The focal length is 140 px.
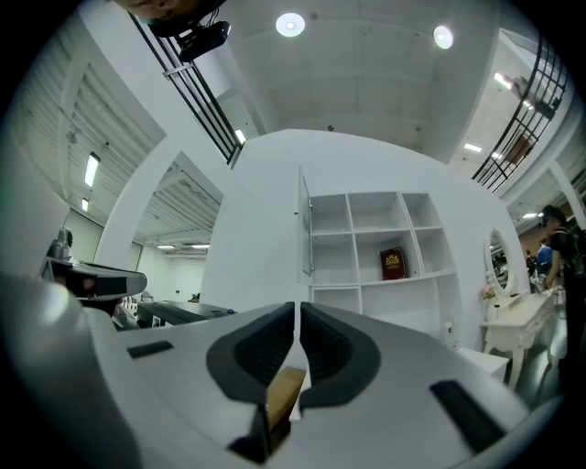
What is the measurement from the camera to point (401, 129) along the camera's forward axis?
339.4 centimetres

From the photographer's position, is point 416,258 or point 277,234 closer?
point 416,258

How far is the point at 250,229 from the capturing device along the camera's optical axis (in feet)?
4.505

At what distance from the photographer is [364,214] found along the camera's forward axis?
112.9cm

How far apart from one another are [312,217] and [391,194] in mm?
677

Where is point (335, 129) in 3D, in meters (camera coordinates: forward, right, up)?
(3.969, 1.395, 3.556)

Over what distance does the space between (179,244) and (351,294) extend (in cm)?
556.9

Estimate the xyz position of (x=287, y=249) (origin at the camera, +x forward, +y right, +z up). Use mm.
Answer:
(1189, -66, -138)

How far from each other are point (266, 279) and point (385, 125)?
5722mm

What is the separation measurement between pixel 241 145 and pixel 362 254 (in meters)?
2.745

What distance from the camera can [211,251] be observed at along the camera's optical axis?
1382 mm

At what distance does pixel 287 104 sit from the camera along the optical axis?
10.878 feet

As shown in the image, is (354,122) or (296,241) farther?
(354,122)

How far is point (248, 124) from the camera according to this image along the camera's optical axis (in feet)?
10.449

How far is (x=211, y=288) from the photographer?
1198 millimetres

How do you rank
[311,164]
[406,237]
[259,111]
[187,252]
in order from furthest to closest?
[187,252], [259,111], [311,164], [406,237]

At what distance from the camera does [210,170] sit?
1.477 meters
